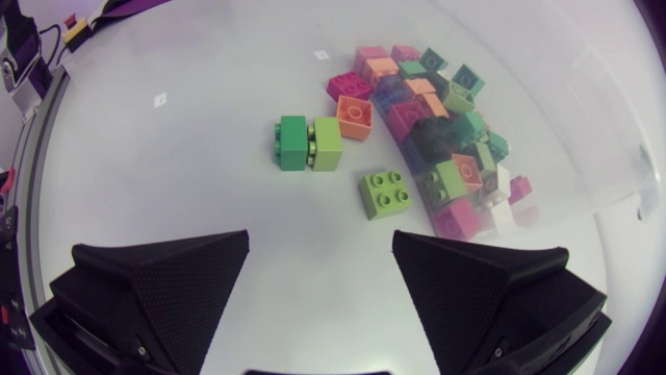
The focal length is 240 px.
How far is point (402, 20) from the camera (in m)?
0.15
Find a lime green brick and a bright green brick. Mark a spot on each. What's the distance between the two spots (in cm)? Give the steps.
Lime green brick: pixel (325, 152), depth ≈ 17.0 cm
Bright green brick: pixel (385, 196), depth ≈ 17.0 cm
Gap across the image ≈ 5.5 cm
Depth gap = 17.0 - 17.0 = 0.0 cm
Straight-line distance = √(gap across the image² + depth gap²) = √(5.5² + 0.0²) = 5.5 cm
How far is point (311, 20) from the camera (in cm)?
31.3
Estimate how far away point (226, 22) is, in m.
0.29
